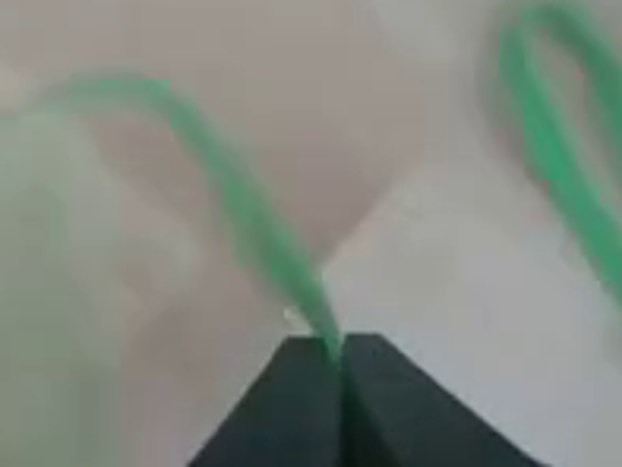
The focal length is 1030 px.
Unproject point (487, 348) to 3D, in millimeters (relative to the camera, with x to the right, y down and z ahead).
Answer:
(30, 20, 180)

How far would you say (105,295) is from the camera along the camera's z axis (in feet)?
0.544

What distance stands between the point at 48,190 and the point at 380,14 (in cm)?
6.2

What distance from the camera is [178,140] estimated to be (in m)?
0.167

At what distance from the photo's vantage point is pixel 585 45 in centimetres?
18.2

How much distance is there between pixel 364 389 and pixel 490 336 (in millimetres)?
90

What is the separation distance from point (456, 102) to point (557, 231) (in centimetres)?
2.9

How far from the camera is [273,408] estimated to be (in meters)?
0.089

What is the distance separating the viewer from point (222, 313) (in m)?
0.170

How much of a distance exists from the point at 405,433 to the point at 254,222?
0.090 m

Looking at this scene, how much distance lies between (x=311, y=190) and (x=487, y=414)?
0.163 feet

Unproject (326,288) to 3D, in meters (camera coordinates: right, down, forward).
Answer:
(0.002, 0.009, 0.174)

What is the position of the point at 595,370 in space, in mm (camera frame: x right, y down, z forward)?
(49, 24, 185)

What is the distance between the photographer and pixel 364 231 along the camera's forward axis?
175 mm

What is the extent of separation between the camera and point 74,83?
6.43 inches

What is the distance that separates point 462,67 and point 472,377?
0.173 ft

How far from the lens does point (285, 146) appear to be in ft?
0.561

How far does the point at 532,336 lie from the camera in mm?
182
